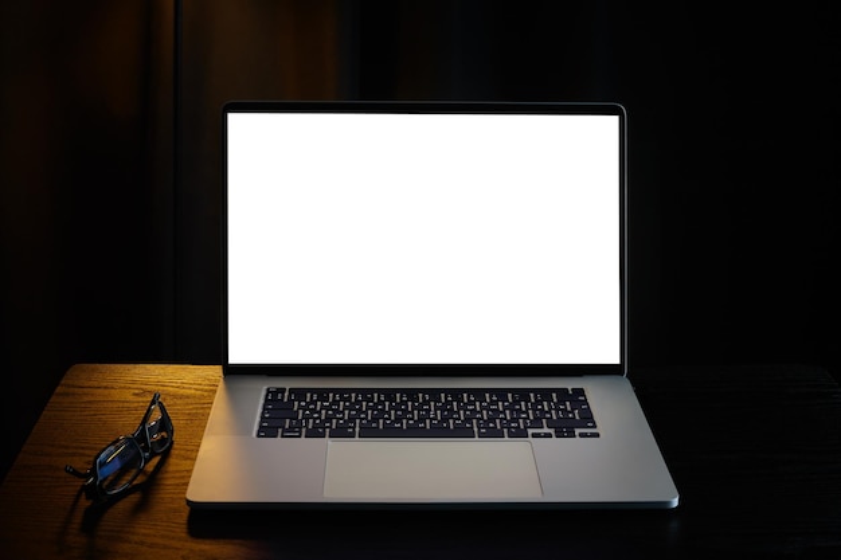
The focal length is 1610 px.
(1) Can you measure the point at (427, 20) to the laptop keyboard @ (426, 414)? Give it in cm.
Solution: 61.9 cm
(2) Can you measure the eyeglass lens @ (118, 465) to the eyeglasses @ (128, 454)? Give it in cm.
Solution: 1.5 cm
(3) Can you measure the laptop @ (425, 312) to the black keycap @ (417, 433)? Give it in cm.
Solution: 13.9 cm
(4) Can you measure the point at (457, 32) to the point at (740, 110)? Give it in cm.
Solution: 33.4 cm
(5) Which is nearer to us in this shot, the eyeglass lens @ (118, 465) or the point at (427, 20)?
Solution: The eyeglass lens @ (118, 465)
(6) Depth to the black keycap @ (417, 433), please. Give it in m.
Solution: 1.271 m
